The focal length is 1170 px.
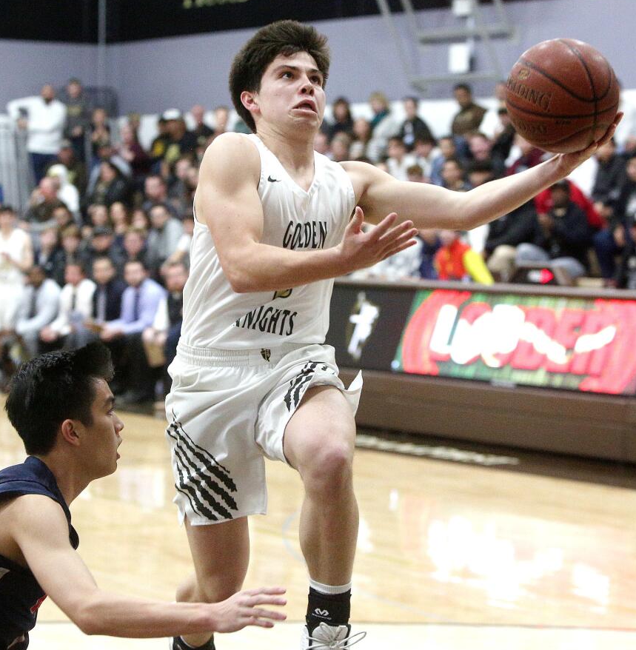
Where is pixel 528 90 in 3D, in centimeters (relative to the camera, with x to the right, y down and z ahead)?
(63, -70, 351)

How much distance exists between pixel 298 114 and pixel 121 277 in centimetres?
825

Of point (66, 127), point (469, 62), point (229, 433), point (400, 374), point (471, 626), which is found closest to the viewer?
point (229, 433)

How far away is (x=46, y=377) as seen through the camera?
267cm

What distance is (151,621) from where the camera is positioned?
2.28 metres

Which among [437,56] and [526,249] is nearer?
[526,249]

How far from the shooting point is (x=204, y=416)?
3352mm

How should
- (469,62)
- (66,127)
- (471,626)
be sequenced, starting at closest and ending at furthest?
(471,626) < (469,62) < (66,127)

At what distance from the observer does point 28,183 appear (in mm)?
17466

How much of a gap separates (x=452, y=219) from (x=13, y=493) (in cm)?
162

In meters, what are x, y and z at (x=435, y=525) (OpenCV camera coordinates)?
(0.63, 1.07, 6.26)

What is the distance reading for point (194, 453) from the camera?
339 centimetres

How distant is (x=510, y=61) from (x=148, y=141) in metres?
6.47

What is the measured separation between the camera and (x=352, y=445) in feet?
10.1

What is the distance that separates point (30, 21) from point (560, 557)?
15653 mm

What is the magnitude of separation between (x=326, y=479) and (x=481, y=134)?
8.83 m

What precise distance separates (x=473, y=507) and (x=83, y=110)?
1251cm

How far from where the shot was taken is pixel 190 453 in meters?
3.40

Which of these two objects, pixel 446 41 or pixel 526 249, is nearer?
pixel 526 249

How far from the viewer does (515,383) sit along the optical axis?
8.16 meters

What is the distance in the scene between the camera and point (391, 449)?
28.1ft

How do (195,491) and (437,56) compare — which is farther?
(437,56)

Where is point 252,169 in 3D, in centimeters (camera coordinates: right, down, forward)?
(-18, -44, 329)
